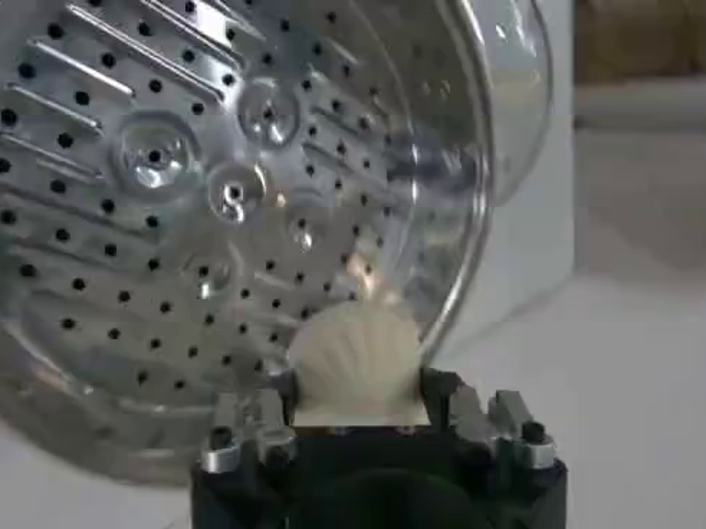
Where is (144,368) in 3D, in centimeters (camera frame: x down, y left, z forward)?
(6.4, 12.9, 28.4)

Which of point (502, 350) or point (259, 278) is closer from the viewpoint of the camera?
point (259, 278)

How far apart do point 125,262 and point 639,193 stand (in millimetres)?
1081

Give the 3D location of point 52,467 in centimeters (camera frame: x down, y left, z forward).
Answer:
(17.4, 25.8, 38.7)

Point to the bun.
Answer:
(357,360)

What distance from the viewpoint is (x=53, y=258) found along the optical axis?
23.9cm

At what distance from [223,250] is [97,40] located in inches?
5.03

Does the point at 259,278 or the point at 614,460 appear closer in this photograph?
the point at 259,278

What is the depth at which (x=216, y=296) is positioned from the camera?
29.5cm

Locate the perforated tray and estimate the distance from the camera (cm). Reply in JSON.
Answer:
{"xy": [184, 194], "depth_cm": 26.8}

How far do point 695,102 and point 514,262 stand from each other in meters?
0.939

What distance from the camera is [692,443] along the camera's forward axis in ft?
1.468

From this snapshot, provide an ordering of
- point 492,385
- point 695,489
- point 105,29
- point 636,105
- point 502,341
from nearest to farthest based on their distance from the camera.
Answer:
point 105,29 → point 695,489 → point 492,385 → point 502,341 → point 636,105

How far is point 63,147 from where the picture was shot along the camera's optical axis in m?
0.227

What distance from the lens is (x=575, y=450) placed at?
0.464m

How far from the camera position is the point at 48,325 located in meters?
0.245

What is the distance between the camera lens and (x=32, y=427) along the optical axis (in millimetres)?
188

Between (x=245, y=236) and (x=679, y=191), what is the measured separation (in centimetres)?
102.9

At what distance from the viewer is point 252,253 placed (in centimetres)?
30.0
